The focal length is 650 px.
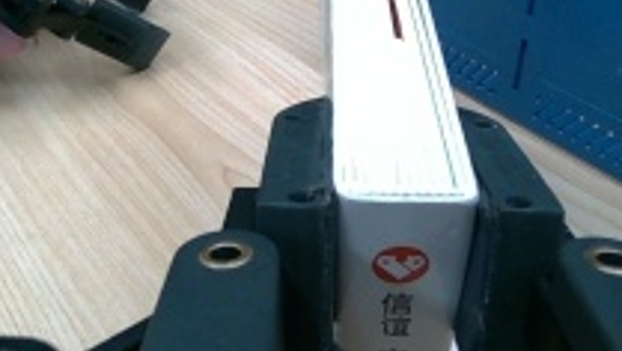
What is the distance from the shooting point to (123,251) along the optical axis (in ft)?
0.79

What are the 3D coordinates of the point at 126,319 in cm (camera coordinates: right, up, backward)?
(-6.0, -4.7, -21.7)

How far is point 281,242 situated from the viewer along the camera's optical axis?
78 mm

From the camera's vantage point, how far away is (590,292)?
0.217 feet

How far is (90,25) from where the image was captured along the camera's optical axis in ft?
0.96

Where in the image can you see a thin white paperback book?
(385,49)

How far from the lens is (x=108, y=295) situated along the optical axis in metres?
0.23

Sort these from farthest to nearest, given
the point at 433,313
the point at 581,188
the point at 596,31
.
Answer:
the point at 581,188
the point at 596,31
the point at 433,313

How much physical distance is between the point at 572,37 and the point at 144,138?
18.3 cm

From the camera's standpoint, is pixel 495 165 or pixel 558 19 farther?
pixel 558 19

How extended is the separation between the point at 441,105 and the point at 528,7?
0.586 feet

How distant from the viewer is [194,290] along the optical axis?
0.222 feet

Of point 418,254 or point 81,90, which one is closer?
point 418,254

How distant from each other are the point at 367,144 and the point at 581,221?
7.13 inches

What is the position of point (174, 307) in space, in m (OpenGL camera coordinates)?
(-0.013, -0.013, -0.065)

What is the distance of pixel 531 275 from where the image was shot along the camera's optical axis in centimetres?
7.7

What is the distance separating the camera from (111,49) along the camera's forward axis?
306mm
